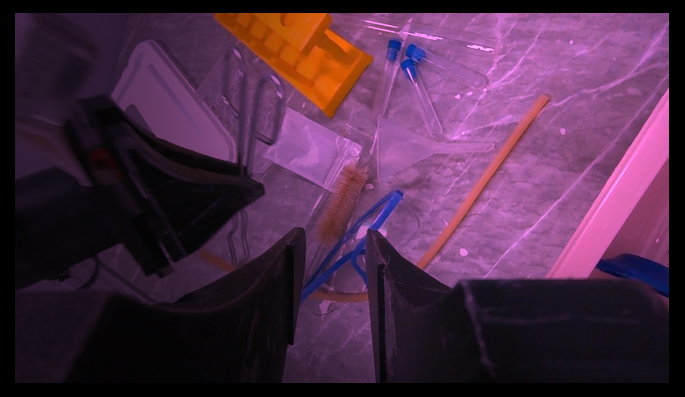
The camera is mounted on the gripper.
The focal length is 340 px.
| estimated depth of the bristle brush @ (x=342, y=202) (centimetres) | 34.4 |
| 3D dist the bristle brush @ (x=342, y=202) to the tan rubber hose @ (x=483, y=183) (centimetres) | 13.6 |
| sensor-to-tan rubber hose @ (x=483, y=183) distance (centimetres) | 30.1 |
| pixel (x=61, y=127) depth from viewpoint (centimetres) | 14.7 |
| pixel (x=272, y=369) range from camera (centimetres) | 10.0 |
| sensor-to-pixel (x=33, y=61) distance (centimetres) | 12.8 |
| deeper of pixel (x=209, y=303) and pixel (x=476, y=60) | pixel (x=476, y=60) |
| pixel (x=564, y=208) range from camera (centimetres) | 27.3 |
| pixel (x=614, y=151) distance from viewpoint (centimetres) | 26.0 |
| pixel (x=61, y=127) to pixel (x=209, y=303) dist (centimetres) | 13.4 |
